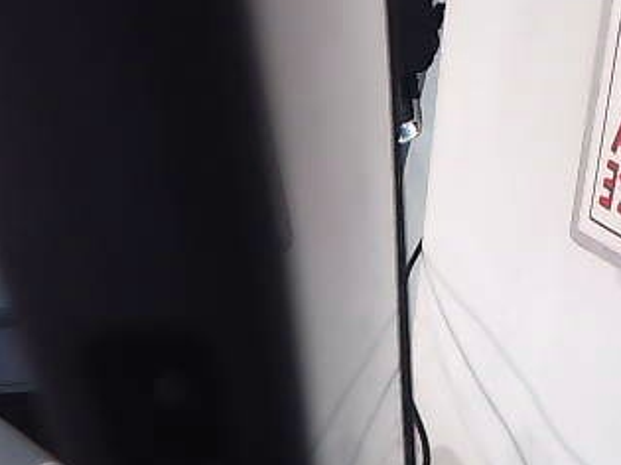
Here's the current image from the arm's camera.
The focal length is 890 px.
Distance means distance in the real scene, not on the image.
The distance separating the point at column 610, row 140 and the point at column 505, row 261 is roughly 13 cm.
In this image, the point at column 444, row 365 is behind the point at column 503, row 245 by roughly 8 cm.
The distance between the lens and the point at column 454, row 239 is 48 cm.
